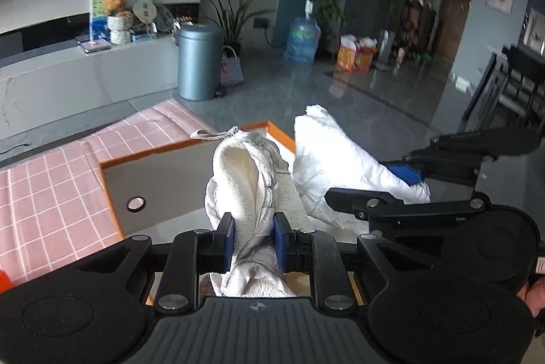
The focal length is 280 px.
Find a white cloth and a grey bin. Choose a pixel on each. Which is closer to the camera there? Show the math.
White cloth: at (328, 160), depth ~ 18.6 cm
Grey bin: at (199, 55), depth ~ 138.7 cm
Depths: 18.6 < 138.7
Closer to the camera: white cloth
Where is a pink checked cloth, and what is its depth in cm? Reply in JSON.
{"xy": [27, 219], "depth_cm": 27.7}
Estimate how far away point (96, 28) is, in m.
1.282
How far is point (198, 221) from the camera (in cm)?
32.6
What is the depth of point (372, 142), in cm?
141.7
